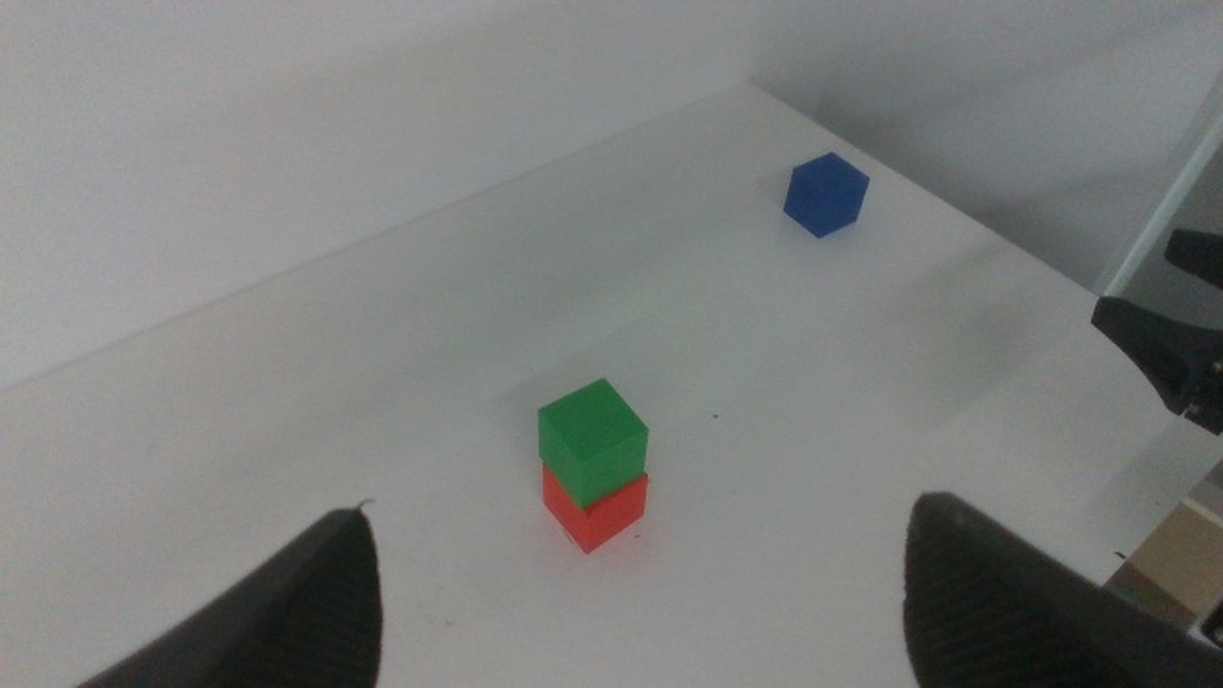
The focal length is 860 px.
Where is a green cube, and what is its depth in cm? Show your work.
Location: (593, 430)
Edges: (567, 395), (619, 487)
Size in pixels = √((619 - 567)² + (487 - 395)²) = 106 px
True size ≈ 6.9 cm
Distance = focal length · true size / size in pixels = 860 · 6.9 / 106 = 56.0 cm
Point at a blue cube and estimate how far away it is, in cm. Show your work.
Location: (826, 193)
Edges: (793, 172), (856, 216)
Size in pixels = √((856 - 793)² + (216 - 172)²) = 77 px
True size ≈ 7.3 cm
Distance = focal length · true size / size in pixels = 860 · 7.3 / 77 = 81.5 cm
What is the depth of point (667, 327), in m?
0.732
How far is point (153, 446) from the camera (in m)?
0.639
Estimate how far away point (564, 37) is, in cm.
81.2
